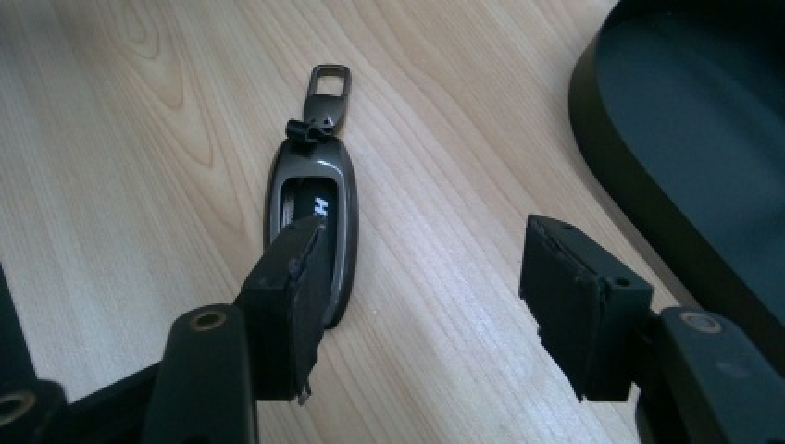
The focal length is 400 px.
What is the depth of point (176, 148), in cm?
20.2
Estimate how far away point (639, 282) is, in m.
0.071
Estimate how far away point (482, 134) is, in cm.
21.3
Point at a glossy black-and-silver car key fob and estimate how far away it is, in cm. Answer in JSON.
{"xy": [311, 187], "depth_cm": 18.2}
